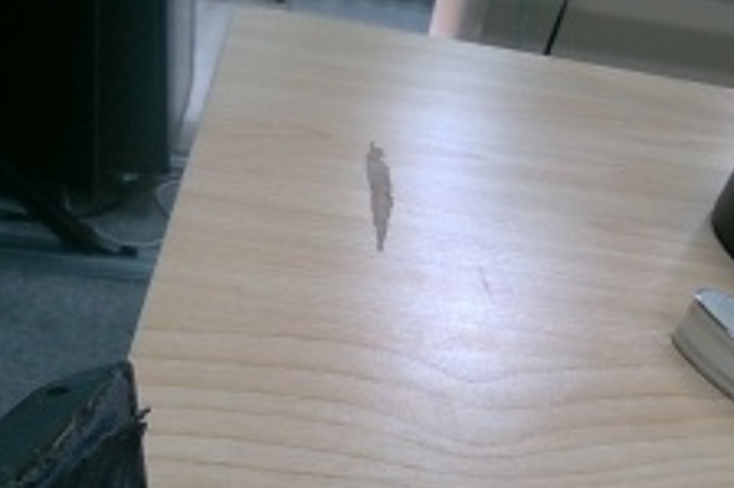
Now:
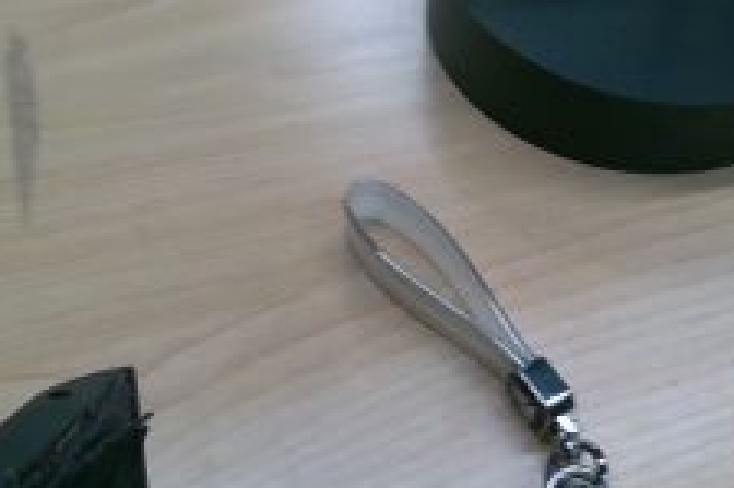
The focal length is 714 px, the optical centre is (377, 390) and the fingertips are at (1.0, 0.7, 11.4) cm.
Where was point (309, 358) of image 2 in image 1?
[652, 413]
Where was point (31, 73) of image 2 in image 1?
[387, 169]
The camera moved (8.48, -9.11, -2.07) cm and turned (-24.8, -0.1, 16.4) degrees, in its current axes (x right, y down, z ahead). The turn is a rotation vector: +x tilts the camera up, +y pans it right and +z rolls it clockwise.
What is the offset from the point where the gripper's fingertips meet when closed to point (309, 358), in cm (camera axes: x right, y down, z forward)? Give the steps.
Same point in image 1: (652, 413)
Lens distortion: small
With the camera's turn undone = (652, 413) rotated by (24.8, 0.1, -16.4) degrees = (631, -1)
Parallax in y = -1 - 358 = -359 px
Pixels from centre = -1 - 390 = -391 px
Depth = (focal length · move down - pixels from centre · move ahead) / parallax = (714 · (-9.11) - (-391) · (-2.07)) / (-359) = (-6504.54 - 809.37) / (-359) = -7313.91 / (-359) = 20.4 cm
Right of the camera = (x - centre x) · depth / focal length = (309 - 377) · 20.4 / 714 = -1.9 cm
Down from the camera = (y - centre y) · depth / focal length = (358 - 390) · 20.4 / 714 = -0.9 cm
Offset = (right, down, depth) - fingertips = (-1.9, -0.9, 20.4) - (1.0, 0.7, 11.4) = (-2.9, -1.6, 9.0) cm
Between the fingers? no
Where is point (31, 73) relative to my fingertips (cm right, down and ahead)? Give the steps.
Same point in image 1: (387, 169)
Lens distortion: small
With the camera's turn undone = (387, 169) rotated by (24.8, 0.1, -16.4) degrees = (258, -239)
Parallax in y = -239 - 73 = -312 px
Pixels from centre = -239 - 390 = -629 px
Depth = (focal length · move down - pixels from centre · move ahead) / parallax = (714 · (-9.11) - (-629) · (-2.07)) / (-312) = (-6504.54 - 1302.03) / (-312) = -7806.57 / (-312) = 25.0 cm
Right of the camera ≈ -12.3 cm
Down from the camera ≈ -11.2 cm
Offset = (right, down, depth) - fingertips = (-12.3, -11.2, 25.0) - (1.0, 0.7, 11.4) = (-13.3, -11.9, 13.6) cm
Between the fingers? no
